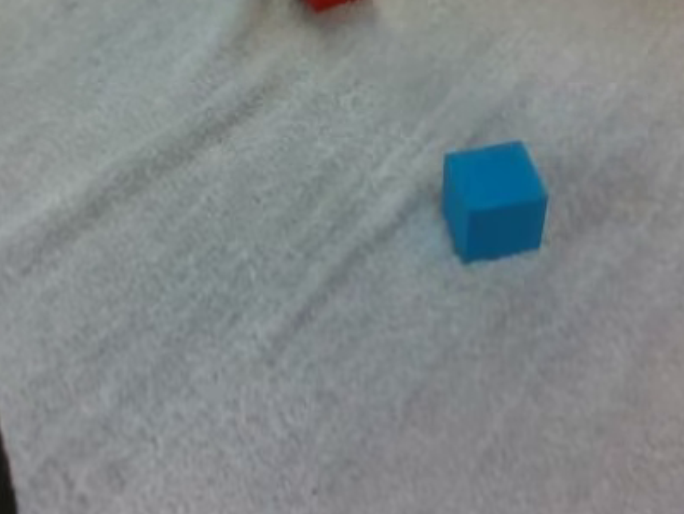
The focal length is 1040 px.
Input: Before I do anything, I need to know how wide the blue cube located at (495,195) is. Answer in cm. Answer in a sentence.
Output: The breadth of the blue cube located at (495,195) is about 5.3cm.
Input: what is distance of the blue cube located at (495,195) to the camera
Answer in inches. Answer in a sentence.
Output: Seen from the camera, the blue cube located at (495,195) lies at a depth of 19.3in.
